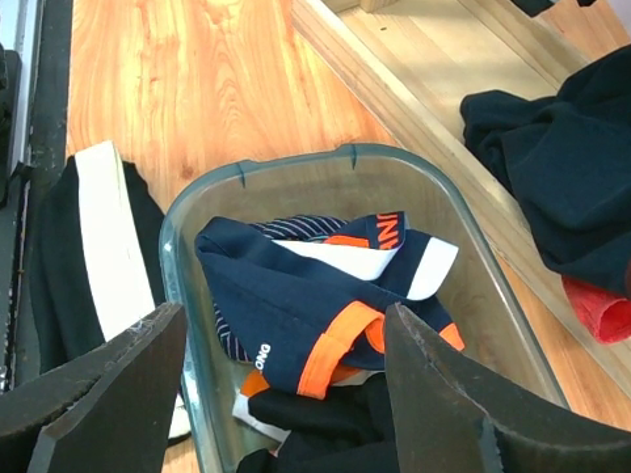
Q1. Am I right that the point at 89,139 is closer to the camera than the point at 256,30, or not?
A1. yes

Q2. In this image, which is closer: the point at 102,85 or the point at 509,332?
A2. the point at 509,332

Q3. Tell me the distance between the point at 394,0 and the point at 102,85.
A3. 37.3 cm

